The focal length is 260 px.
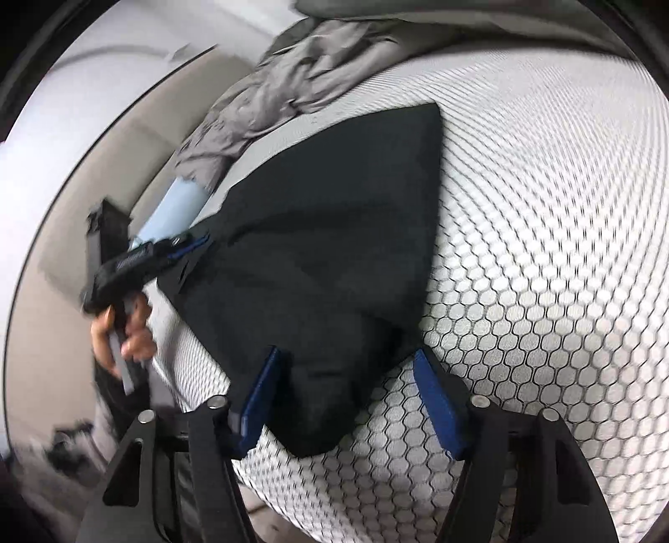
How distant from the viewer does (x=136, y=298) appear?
0.828 feet

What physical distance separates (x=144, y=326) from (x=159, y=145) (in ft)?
5.031

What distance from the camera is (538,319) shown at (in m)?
0.096

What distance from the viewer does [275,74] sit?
1.857 ft

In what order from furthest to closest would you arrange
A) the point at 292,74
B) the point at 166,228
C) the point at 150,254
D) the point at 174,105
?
the point at 174,105 > the point at 166,228 > the point at 292,74 > the point at 150,254

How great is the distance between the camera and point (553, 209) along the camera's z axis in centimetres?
10.9

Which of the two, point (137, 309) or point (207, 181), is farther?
point (207, 181)

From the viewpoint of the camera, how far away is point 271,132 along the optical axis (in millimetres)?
714

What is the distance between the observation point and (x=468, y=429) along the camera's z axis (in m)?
0.062

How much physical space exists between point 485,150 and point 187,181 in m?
1.040

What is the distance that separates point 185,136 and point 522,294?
6.074 ft

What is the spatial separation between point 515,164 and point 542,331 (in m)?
0.123

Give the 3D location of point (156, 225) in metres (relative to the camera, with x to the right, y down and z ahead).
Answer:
(-0.689, -0.212, 0.732)

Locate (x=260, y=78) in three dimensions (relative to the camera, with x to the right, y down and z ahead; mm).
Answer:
(-343, -853, 757)

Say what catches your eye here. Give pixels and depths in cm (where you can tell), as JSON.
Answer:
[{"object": "beige headboard", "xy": [138, 146]}, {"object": "pale blue pillow", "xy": [172, 213], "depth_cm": 76.3}]

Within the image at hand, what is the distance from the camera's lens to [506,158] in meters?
0.146

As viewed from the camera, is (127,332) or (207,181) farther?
(207,181)

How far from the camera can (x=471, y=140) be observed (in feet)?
0.574
